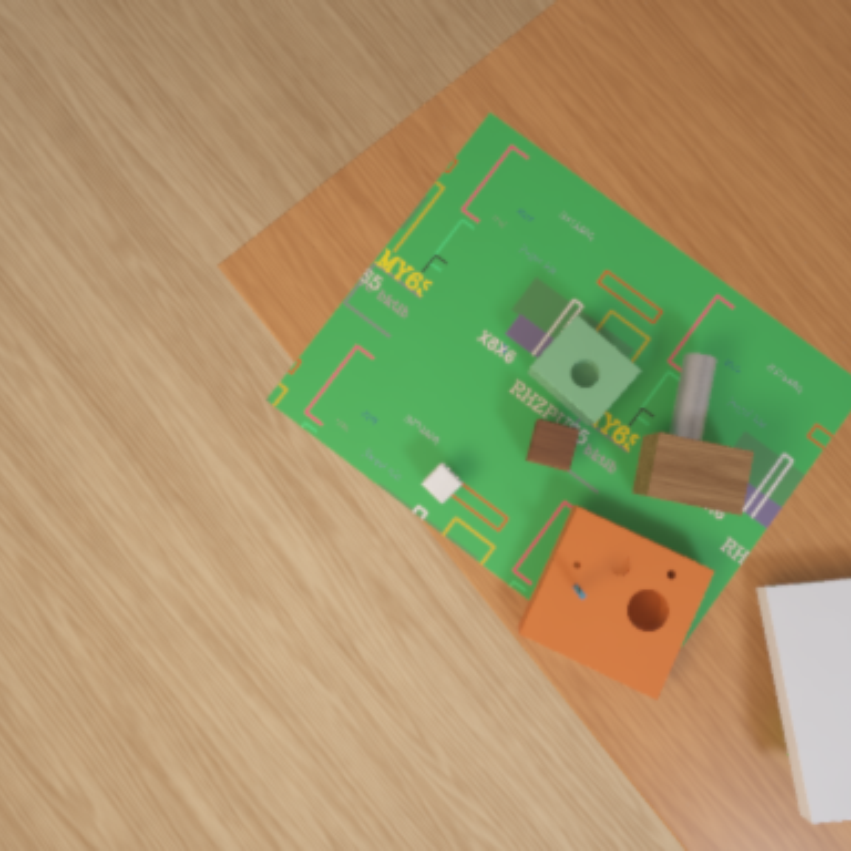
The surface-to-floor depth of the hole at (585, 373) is 14 mm.
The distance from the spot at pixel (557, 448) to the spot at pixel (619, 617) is 141 mm.
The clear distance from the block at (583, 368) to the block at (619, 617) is 67 mm.
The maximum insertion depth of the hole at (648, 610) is 23 mm.
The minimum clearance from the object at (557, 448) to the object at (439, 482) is 55 mm.
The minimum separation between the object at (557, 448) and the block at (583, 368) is 11 mm.
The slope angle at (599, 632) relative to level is 0 degrees.
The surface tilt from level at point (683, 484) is 0 degrees.
